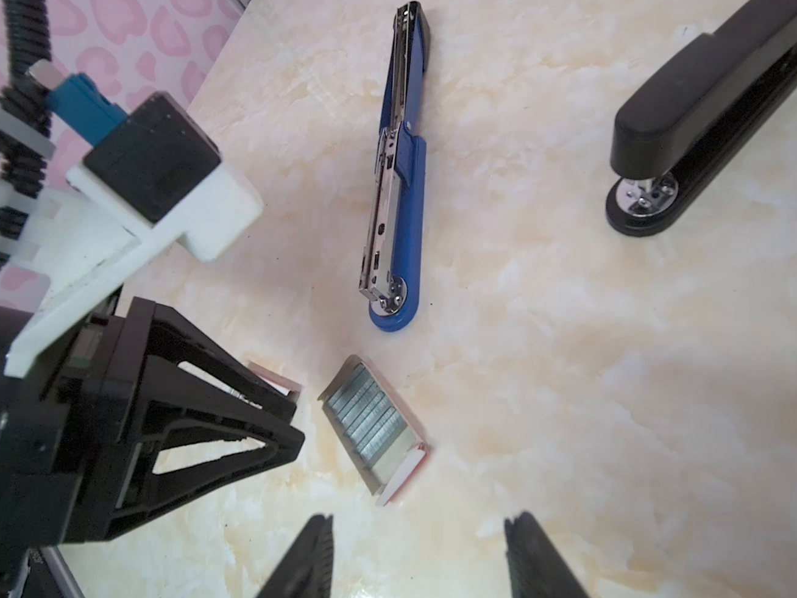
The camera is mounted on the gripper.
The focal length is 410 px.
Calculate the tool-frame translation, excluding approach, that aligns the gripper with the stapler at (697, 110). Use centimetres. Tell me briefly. Go 12.0 centimeters to the right and 7.8 centimeters up.
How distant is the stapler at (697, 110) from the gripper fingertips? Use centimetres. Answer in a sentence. The separation between the fingertips and the stapler at (697, 110) measures 18.9 centimeters.
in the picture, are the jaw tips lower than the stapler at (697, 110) Yes.
